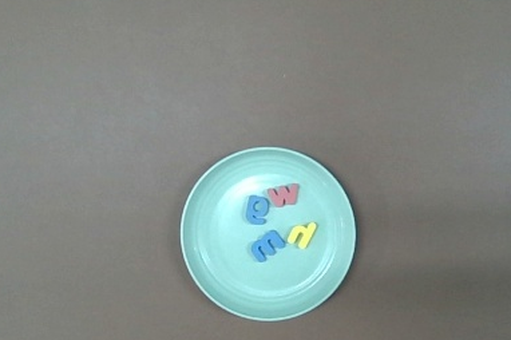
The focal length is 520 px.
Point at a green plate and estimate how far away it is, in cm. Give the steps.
Position in the image: (225, 275)
Opposite edges: (179, 234), (356, 234)
Span in the image = 356 - 179 = 177 px
Physical span ≈ 20.2 cm
Distance = focal length · physical span / span in the image = 520 · 20.2 / 177 = 59.3 cm
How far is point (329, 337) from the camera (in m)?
0.622
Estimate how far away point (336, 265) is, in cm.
59.9
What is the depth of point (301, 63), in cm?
60.2
